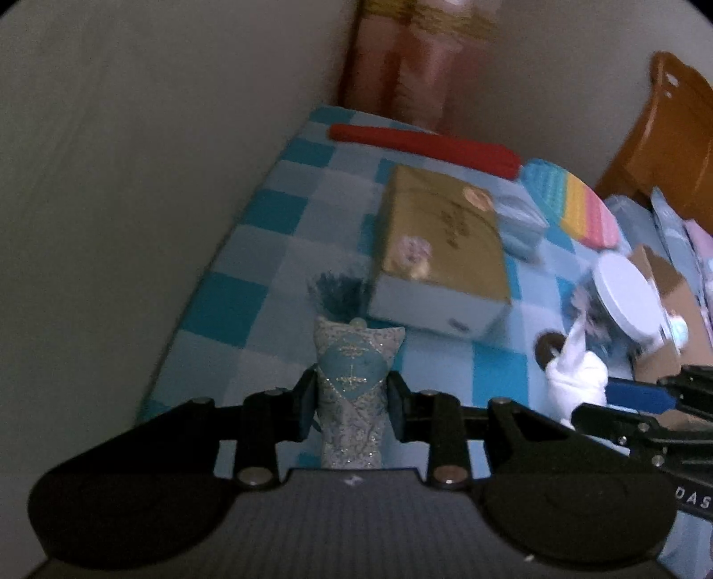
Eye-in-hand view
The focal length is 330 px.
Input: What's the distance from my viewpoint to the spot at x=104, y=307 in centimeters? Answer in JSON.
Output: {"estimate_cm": 13.2}
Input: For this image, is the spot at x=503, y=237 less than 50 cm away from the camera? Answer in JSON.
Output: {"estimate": true}
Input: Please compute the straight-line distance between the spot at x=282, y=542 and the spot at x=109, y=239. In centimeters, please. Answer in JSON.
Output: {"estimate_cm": 14.9}
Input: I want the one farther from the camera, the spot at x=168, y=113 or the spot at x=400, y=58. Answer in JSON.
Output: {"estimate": "spot at x=400, y=58"}
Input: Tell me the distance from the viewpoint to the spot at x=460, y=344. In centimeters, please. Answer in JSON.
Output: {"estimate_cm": 25.6}
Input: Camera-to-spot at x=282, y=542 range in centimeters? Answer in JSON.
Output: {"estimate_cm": 4.3}
